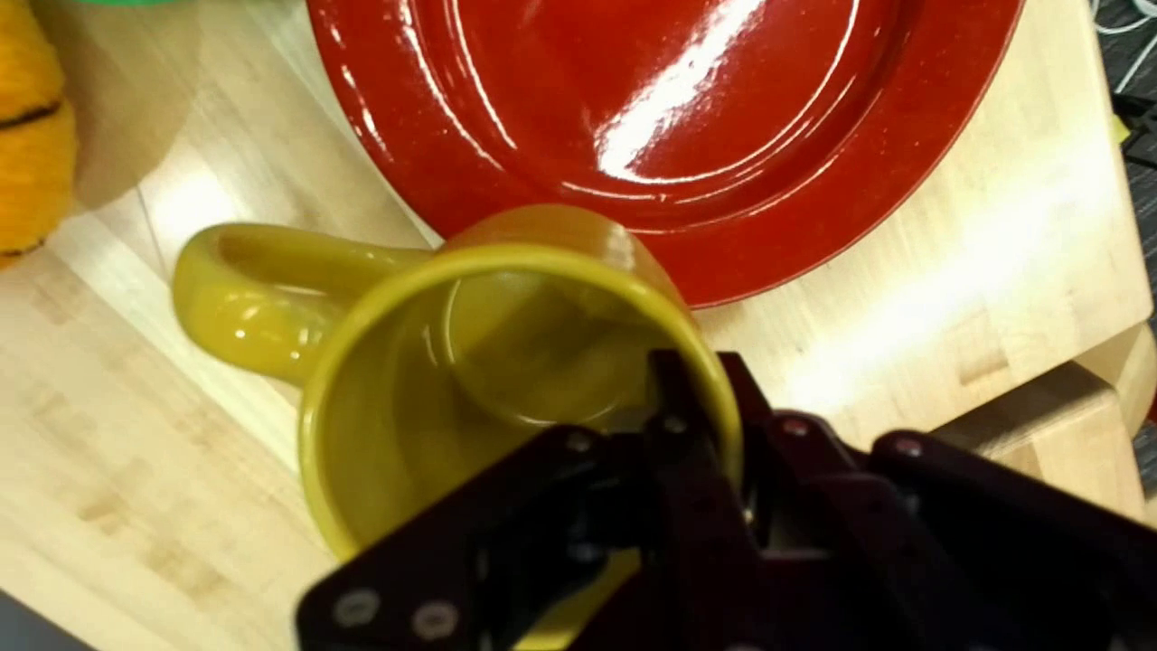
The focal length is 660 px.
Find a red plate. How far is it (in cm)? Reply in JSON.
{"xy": [741, 123], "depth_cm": 28.1}
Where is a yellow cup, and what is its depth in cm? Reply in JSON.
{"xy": [464, 344], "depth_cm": 21.0}
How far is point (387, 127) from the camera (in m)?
0.25
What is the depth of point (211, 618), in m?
0.39
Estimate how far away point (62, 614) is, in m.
0.37
